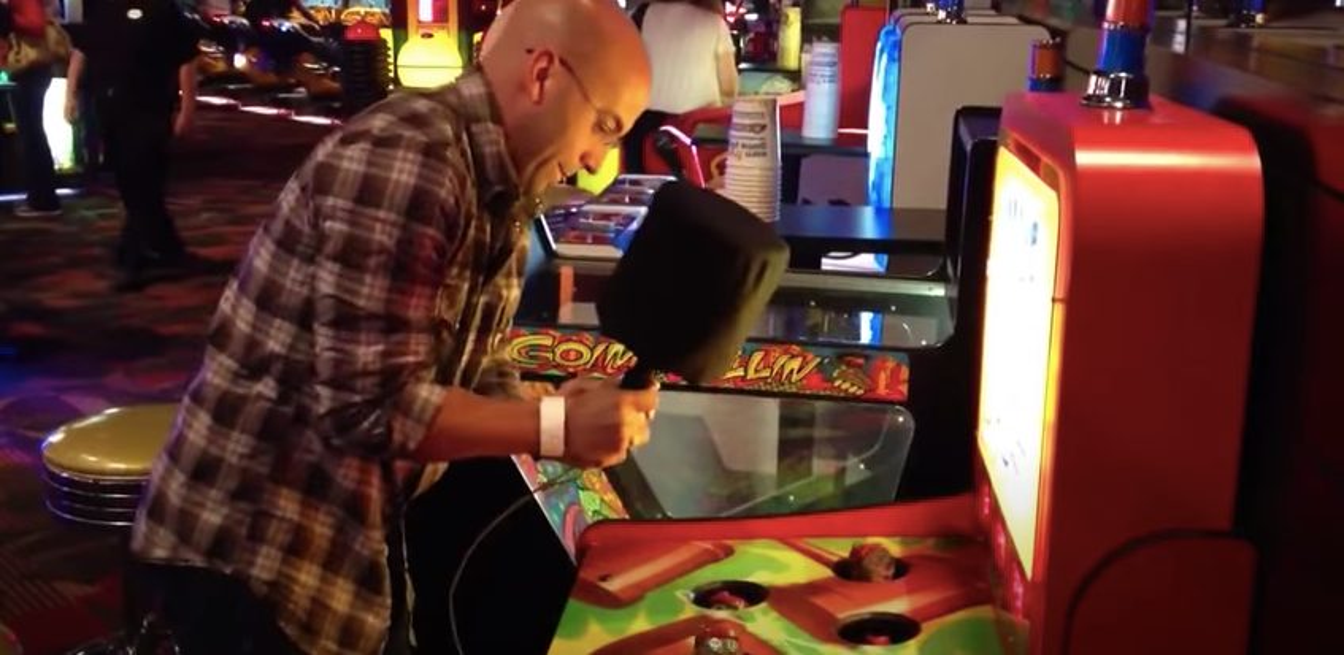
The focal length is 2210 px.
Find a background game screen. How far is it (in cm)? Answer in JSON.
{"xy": [1019, 344], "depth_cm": 232.7}
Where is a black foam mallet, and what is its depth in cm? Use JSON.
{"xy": [691, 286], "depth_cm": 225.4}
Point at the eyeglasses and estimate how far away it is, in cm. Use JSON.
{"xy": [603, 116], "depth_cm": 238.0}
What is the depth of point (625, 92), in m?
2.380
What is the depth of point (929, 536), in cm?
274.0
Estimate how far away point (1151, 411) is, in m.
2.094
